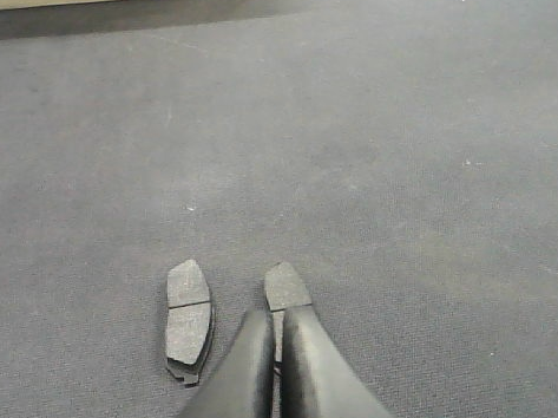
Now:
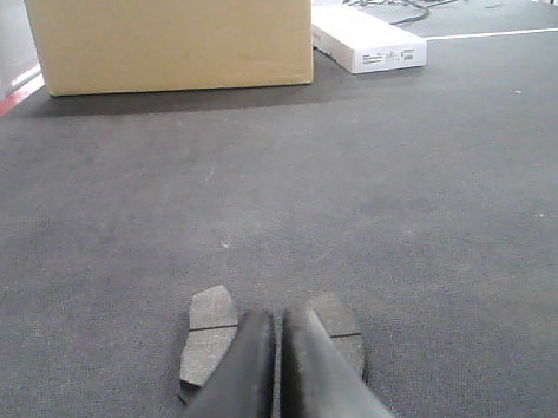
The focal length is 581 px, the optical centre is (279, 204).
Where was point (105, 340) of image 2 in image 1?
[97, 316]
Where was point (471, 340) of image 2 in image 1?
[400, 301]
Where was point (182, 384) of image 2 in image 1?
[168, 360]
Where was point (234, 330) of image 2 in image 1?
[207, 306]
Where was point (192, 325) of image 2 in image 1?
[171, 302]
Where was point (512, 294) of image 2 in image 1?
[436, 252]
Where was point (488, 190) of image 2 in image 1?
[425, 134]
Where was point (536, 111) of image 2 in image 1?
[476, 28]
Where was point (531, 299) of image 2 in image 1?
[451, 256]
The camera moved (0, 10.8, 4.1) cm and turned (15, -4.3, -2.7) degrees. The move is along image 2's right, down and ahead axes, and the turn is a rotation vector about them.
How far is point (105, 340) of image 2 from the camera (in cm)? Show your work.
Same point in image 1: (97, 316)
Lens distortion: small
With the camera's turn undone = (97, 316) rotated by (-15, 4.3, 2.7) degrees = (121, 473)
Parallax in y = 473 − 340 = 133 px
Pixels from centre = 473 − 204 = 269 px
Depth = (focal length × move down − pixels from centre × move ahead) ÷ parallax = (581 × 10.8 − 269 × 4.1) ÷ 133 = (6274.8 − 1102.9) ÷ 133 = 5171.9 ÷ 133 = 38.9 cm
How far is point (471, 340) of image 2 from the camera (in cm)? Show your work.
Same point in image 1: (400, 301)
Lens distortion: small
With the camera's turn undone = (400, 301) rotated by (-15, 4.3, 2.7) degrees = (450, 480)
Parallax in y = 480 − 340 = 140 px
Pixels from centre = 480 − 204 = 276 px
Depth = (focal length × move down − pixels from centre × move ahead) ÷ parallax = (581 × 10.8 − 276 × 4.1) ÷ 140 = (6274.8 − 1131.6) ÷ 140 = 5143.2 ÷ 140 = 36.7 cm
